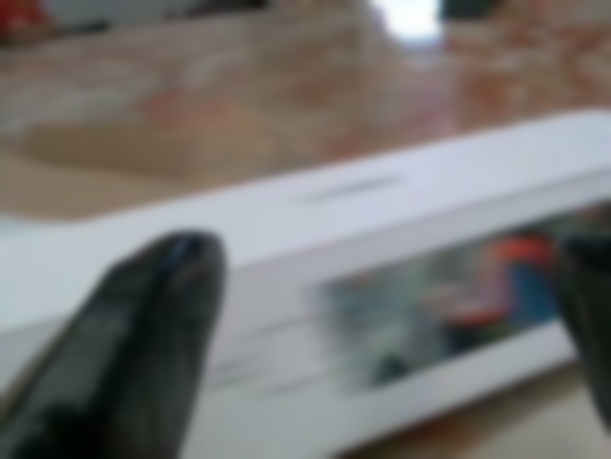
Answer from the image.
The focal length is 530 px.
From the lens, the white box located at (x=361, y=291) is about 6.0 in away.
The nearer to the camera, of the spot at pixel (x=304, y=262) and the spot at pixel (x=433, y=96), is the spot at pixel (x=304, y=262).
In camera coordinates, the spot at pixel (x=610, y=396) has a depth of 3.1 in.
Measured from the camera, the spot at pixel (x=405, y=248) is 6.3 in away.
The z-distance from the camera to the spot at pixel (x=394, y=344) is 5.9 in.
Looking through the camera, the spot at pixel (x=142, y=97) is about 20.2 in away.
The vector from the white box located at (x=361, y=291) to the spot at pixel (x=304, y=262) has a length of 0.7 in.
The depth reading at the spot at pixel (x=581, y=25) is 19.7 in.
